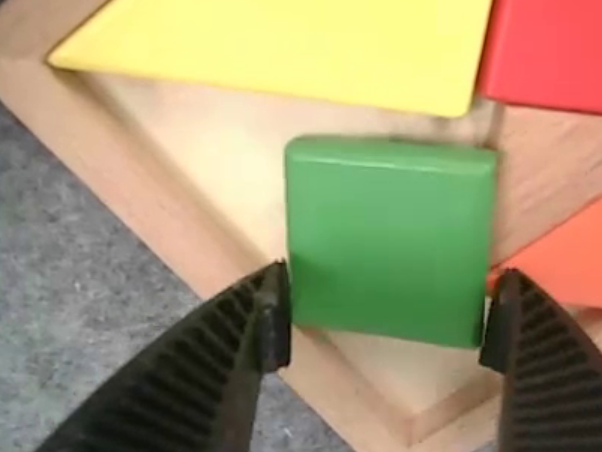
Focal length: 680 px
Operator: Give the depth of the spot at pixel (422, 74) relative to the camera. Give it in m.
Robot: 0.110 meters
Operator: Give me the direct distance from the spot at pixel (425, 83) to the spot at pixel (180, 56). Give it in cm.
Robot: 4.0 centimeters
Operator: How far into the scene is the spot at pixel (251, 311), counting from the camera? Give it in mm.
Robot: 114 millimeters
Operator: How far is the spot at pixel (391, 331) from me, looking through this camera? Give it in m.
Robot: 0.126 meters
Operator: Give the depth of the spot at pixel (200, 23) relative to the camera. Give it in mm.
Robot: 109 millimeters
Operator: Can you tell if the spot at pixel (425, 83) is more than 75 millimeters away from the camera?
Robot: Yes
